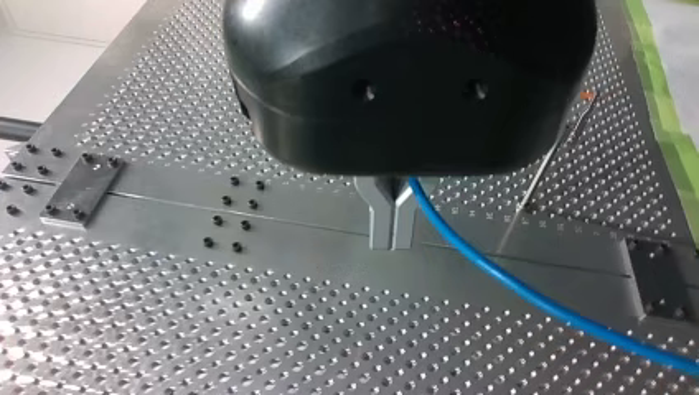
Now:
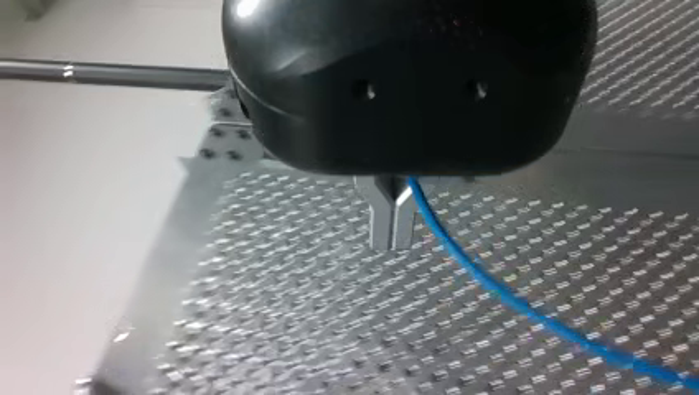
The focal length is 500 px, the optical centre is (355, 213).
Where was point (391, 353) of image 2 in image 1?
out of view
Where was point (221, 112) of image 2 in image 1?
[14, 166]
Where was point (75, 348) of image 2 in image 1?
out of view
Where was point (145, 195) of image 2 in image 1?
out of view
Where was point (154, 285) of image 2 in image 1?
out of view
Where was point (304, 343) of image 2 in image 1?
out of view
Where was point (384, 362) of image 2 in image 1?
out of view
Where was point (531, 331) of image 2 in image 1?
out of view
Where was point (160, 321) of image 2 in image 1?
out of view
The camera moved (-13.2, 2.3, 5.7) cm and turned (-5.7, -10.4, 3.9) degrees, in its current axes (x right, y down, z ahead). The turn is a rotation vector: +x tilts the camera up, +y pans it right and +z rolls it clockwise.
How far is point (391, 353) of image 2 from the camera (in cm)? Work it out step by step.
Match in image 1: out of view, so can't triangulate
Estimated depth ≈ 39.1 cm
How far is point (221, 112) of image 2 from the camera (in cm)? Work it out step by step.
Match in image 1: (14, 166)
Lens distortion: small
Without the rotation = (14, 166) rotated by (5.7, 10.4, -3.9) degrees = (127, 141)
Disparity in x = 127 - 221 = -94 px
Pixels from centre = 127 - 355 = -228 px
Depth = (focal length × move right - pixels from centre × move ahead) / disparity = (500 × (-13.2) - (-228) × 5.7) / (-94) = (-6600 - (-1299.6)) / (-94) = -5300.4 / (-94) = 56.4 cm
